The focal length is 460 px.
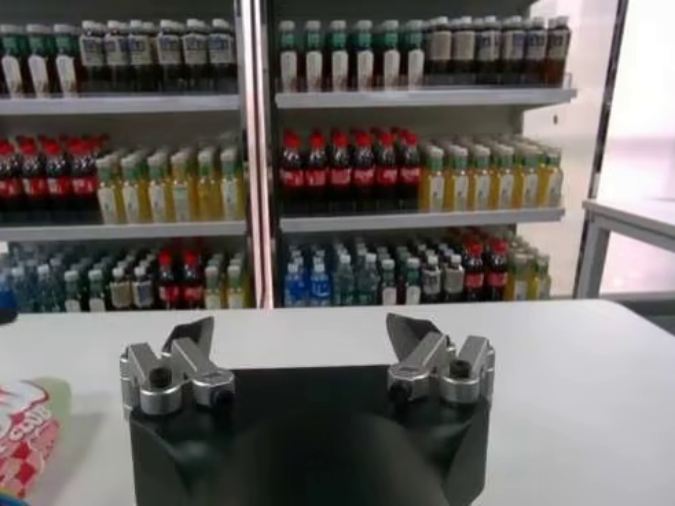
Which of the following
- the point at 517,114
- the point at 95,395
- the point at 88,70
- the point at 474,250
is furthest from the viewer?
the point at 517,114

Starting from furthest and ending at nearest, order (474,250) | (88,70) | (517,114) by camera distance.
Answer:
(517,114)
(474,250)
(88,70)

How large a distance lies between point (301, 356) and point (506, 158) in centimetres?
114.6

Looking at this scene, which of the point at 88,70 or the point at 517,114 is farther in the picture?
the point at 517,114

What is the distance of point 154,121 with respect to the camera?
1.548 meters

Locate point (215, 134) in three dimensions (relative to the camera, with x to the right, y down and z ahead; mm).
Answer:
(-434, -419, 1591)

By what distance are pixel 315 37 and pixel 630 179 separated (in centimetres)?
163.5

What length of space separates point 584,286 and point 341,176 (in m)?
0.762

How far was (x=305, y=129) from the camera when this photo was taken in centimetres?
158.6

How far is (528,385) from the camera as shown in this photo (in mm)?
423

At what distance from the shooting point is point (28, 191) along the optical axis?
127.4 centimetres

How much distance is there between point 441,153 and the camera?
1377 millimetres

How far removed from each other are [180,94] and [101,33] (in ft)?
0.856

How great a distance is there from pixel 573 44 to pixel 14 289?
1.836 metres

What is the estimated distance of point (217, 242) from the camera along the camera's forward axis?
1563 mm

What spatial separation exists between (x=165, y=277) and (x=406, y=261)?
2.455 ft

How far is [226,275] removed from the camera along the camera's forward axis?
4.791ft

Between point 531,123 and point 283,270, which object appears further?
point 531,123

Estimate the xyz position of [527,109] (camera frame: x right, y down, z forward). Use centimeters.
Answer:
(67.9, -51.6, 167.8)

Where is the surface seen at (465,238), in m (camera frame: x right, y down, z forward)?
(0.430, -0.048, 1.569)

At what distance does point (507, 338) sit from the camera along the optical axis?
0.506 metres

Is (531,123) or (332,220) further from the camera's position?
(531,123)

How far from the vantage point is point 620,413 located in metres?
0.386
